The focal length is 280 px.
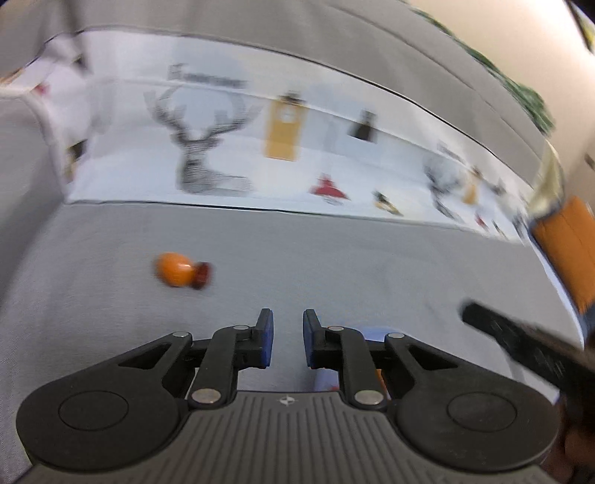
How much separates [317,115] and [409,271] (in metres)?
0.328

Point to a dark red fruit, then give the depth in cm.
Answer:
(201, 274), 28.8 cm

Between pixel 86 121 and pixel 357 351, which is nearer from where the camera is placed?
pixel 357 351

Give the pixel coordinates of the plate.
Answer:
(376, 331)

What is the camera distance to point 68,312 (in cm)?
21.0

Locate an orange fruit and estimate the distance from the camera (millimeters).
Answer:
(173,269), 271 millimeters

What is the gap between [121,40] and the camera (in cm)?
27.3

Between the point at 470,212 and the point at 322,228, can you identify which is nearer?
the point at 322,228

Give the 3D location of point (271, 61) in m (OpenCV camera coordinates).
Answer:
(-0.032, -0.321, 0.399)

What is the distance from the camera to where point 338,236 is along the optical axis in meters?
0.443

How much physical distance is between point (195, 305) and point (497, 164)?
92.5cm

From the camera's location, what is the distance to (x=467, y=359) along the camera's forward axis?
34.2 cm

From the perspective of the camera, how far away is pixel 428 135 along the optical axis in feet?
1.839

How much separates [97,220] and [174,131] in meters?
0.200

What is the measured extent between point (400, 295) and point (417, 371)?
1.158 feet

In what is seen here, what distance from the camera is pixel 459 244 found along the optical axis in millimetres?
588

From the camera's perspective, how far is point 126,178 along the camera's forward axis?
0.360 metres

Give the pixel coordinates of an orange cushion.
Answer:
[569, 246]

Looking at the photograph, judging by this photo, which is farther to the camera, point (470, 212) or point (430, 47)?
point (470, 212)

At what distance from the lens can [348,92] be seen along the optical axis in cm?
46.5

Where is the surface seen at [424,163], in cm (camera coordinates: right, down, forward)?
(33.1, -21.0, 60.3)
